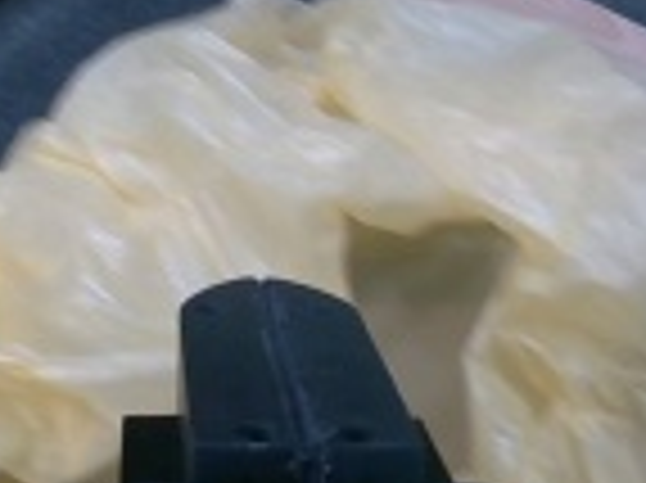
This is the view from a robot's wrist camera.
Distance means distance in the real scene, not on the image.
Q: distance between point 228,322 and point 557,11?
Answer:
Best guess: 44.8 cm.
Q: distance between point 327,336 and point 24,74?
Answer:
Best guess: 152.2 cm.
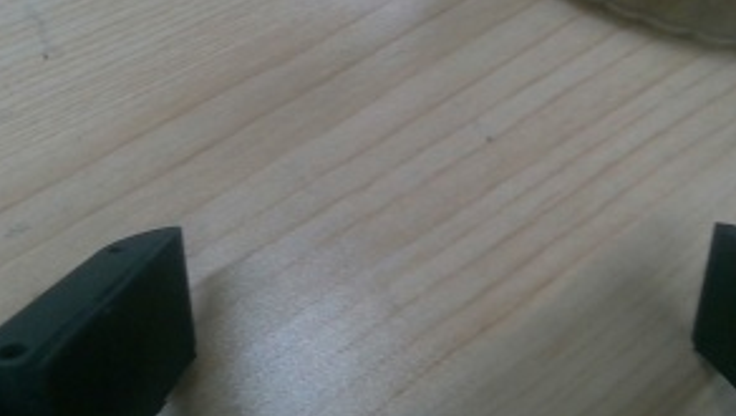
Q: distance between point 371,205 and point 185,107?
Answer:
Best guess: 4.8 cm.
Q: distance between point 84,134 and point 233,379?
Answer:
Best guess: 6.3 cm.
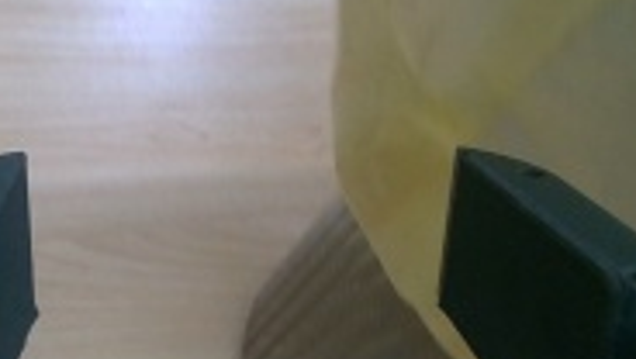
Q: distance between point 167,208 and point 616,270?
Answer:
Best guess: 26.6 cm.
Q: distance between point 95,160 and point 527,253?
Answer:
Best guess: 26.0 cm.
